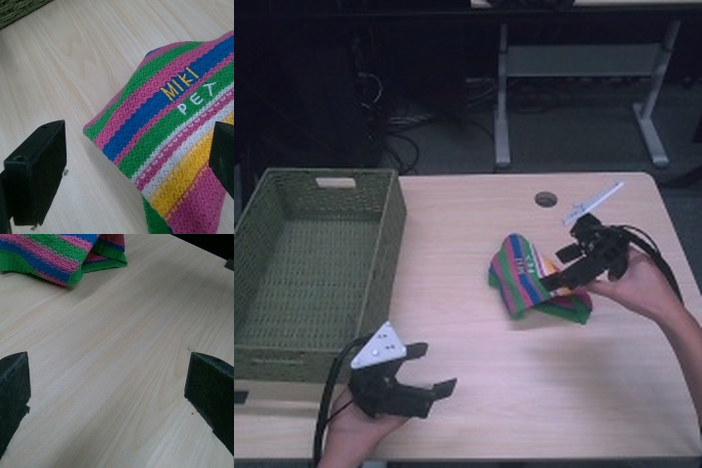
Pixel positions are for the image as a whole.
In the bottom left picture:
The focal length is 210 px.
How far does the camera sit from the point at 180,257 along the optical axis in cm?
39.8

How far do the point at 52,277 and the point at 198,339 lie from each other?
0.598 ft

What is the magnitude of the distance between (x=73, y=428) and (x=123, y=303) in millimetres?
165

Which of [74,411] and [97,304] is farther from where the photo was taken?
[97,304]

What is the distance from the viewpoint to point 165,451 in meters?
0.16

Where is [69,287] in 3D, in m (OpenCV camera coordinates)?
(-0.058, -0.078, 0.254)

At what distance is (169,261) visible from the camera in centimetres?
37.5

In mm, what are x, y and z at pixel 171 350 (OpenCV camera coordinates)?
(57, -1, 232)

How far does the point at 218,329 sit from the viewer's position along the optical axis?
0.28m

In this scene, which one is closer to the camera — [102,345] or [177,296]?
[102,345]

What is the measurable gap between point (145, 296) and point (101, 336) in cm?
10.4

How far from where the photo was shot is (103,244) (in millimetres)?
309

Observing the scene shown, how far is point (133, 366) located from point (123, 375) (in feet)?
0.06

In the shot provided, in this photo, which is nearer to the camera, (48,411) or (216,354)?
(48,411)

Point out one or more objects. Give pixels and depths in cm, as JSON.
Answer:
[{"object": "garment", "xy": [53, 254], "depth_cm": 22.7}]

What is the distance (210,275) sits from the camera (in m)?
0.38

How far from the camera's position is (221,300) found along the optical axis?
1.091 ft

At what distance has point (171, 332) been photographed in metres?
0.25
